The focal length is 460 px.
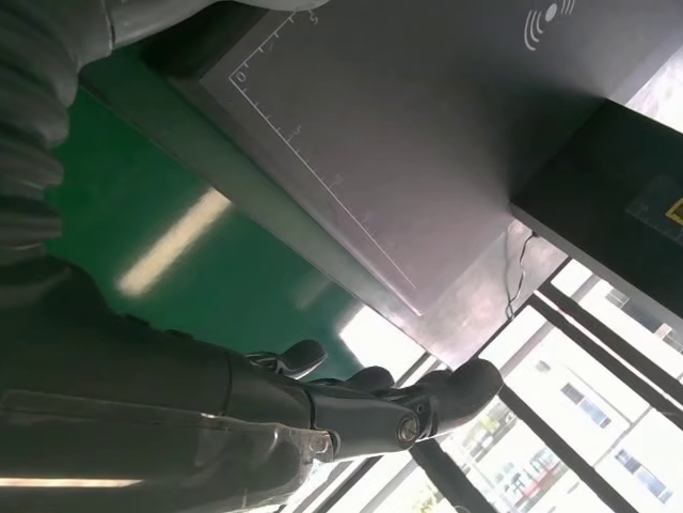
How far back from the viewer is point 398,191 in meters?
0.334

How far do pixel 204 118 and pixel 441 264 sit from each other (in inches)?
11.04

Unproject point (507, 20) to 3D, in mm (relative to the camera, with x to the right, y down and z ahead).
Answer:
(109, -155, 295)

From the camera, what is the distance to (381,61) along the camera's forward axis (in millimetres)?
255

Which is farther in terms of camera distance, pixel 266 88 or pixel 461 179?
pixel 461 179

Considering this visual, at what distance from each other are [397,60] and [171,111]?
126mm

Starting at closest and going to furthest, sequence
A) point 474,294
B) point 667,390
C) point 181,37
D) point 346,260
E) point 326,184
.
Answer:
1. point 181,37
2. point 326,184
3. point 346,260
4. point 474,294
5. point 667,390

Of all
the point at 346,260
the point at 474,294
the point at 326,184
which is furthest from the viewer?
the point at 474,294

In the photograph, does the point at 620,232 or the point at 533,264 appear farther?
the point at 533,264

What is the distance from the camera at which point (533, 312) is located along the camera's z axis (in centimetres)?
264.0

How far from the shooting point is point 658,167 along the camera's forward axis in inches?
15.44

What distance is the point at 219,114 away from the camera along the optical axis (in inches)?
8.87

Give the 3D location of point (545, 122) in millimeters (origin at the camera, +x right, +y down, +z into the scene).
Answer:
(182, -119, 397)

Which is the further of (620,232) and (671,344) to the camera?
(671,344)

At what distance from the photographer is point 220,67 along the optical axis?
20.7cm

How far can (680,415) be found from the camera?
7.261 ft

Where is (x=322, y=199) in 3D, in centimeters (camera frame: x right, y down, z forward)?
(-1.1, -3.6, 29.4)

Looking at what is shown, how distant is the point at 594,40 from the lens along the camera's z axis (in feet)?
1.208

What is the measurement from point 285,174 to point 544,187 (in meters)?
0.284

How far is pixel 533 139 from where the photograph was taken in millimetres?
402

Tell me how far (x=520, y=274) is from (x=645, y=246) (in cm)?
30.7

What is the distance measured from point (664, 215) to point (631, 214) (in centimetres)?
2.6
